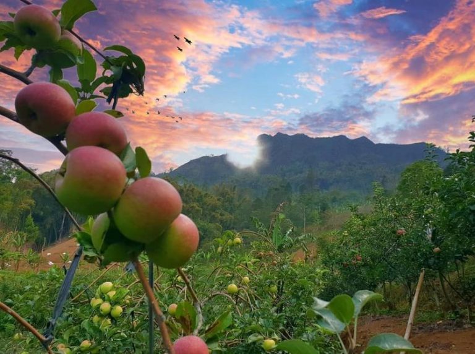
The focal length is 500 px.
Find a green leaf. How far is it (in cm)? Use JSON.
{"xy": [389, 344], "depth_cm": 68.8}
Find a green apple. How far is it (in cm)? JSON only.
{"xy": [90, 180], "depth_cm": 51.9}
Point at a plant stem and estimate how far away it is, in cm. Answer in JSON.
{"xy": [154, 306], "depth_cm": 50.4}
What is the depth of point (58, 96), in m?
0.579
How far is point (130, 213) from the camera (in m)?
0.525
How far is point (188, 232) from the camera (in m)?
0.585
